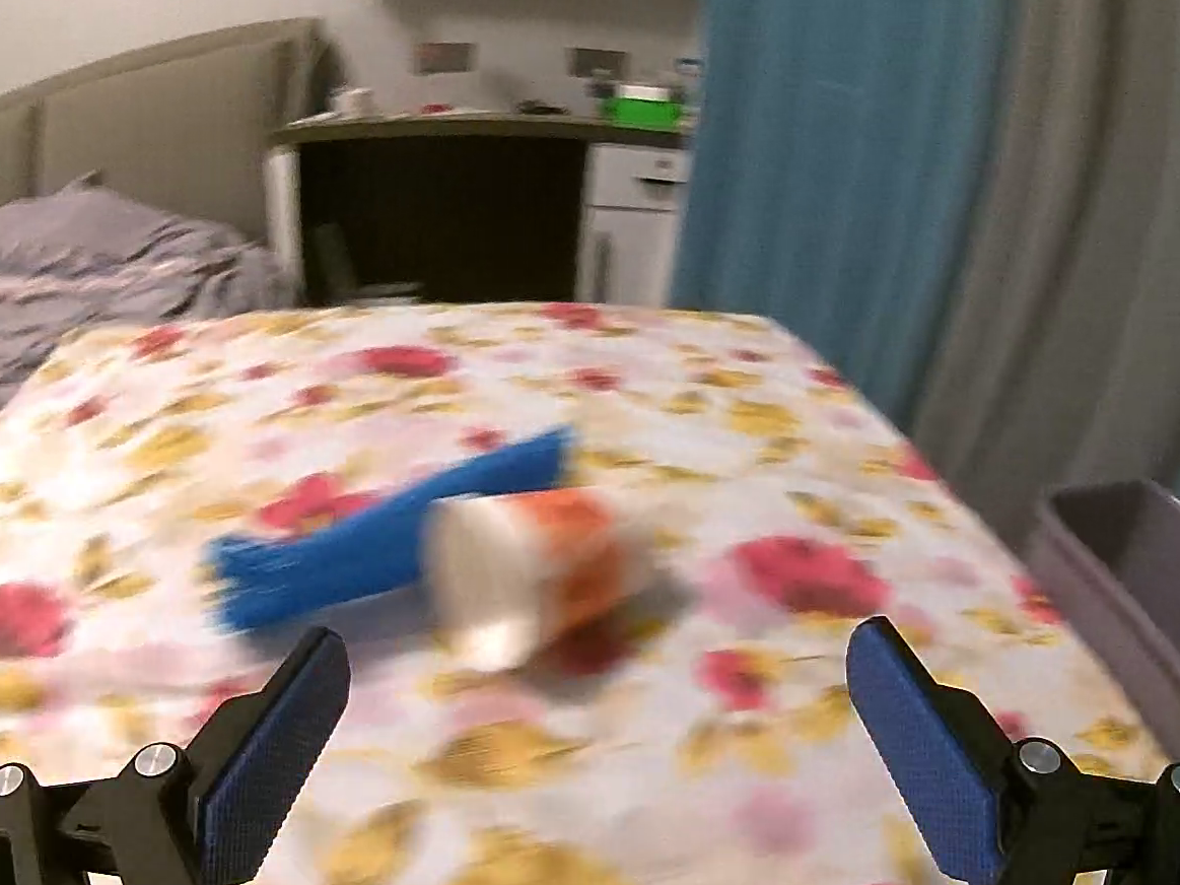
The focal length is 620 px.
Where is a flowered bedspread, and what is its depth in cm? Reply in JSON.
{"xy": [636, 879], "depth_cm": 17.3}
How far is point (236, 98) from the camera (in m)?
1.19
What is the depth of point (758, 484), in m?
0.38
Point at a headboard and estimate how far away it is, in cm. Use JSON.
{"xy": [175, 123], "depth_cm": 115.7}
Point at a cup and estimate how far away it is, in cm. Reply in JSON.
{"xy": [524, 567], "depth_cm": 21.5}
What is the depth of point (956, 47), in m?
0.45
